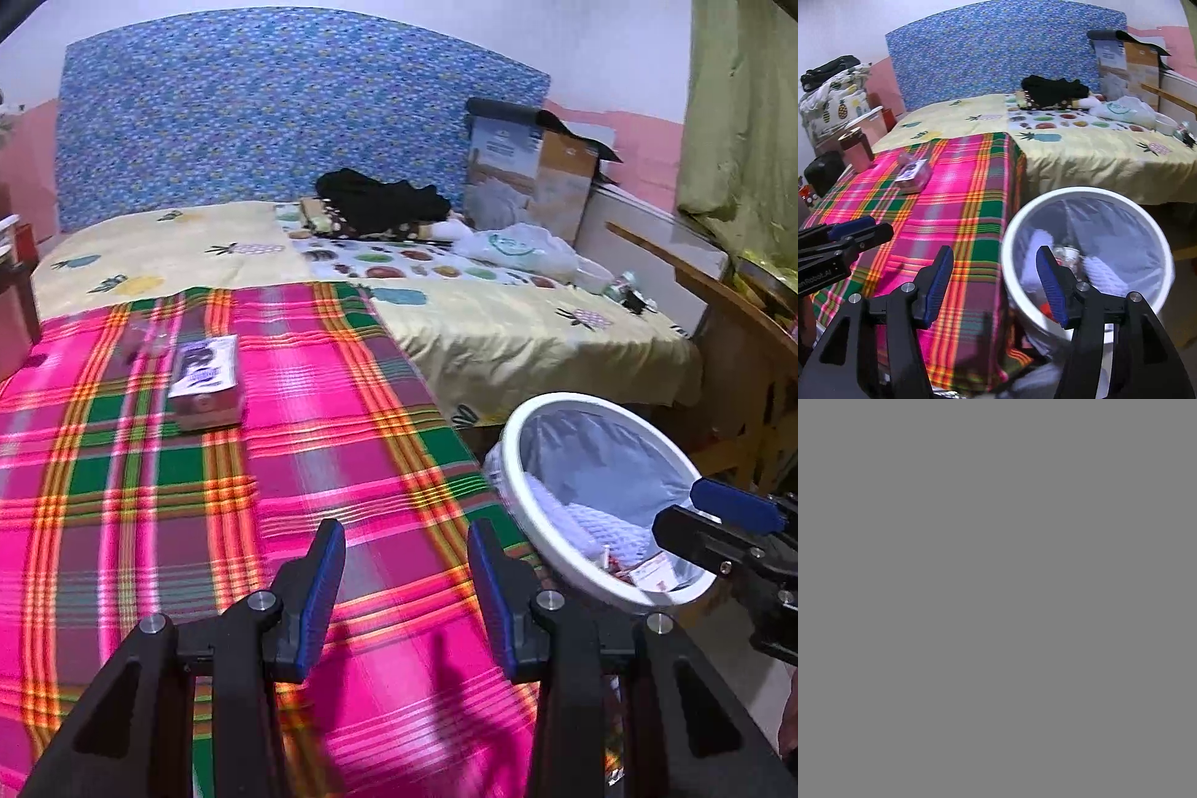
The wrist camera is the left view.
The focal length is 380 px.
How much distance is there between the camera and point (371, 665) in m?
0.151

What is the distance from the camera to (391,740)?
0.392ft

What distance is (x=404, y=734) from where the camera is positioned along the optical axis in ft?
0.403

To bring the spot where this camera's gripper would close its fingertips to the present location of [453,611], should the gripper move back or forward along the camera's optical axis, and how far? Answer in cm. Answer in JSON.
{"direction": "forward", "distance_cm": 5.4}

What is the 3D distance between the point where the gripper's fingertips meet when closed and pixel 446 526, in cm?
11.1

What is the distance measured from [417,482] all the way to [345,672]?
13.7cm

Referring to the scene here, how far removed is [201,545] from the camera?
0.185 metres

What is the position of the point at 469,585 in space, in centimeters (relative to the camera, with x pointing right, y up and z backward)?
(4.0, -10.6, -19.6)

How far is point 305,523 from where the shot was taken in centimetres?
21.3

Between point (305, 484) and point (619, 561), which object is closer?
point (305, 484)

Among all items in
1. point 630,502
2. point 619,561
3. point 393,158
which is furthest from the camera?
point 393,158

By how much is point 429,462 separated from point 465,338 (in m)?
0.417

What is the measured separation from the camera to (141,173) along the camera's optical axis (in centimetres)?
93.1

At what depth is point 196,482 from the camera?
0.219 metres

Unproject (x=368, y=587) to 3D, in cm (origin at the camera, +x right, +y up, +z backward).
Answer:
(-1.7, -10.1, -18.7)

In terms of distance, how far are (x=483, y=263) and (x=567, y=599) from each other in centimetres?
107.8

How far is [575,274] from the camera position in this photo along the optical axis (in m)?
1.061

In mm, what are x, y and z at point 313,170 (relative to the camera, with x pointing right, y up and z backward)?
(-318, 853, -1191)

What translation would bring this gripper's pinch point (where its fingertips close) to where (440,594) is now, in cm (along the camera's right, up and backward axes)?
(2.0, -6.2, -6.2)

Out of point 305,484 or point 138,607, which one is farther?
point 305,484

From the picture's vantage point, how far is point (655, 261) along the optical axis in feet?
3.326

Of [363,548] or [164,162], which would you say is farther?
[164,162]

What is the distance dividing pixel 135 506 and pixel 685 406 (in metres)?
1.348

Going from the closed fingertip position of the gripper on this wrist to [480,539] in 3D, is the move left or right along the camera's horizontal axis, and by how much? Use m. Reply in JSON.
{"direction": "right", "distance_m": 0.020}

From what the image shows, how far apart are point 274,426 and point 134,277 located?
0.674 m

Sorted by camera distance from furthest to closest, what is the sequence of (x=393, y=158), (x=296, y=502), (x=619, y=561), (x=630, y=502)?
(x=393, y=158)
(x=630, y=502)
(x=619, y=561)
(x=296, y=502)

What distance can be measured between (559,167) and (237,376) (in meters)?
1.274
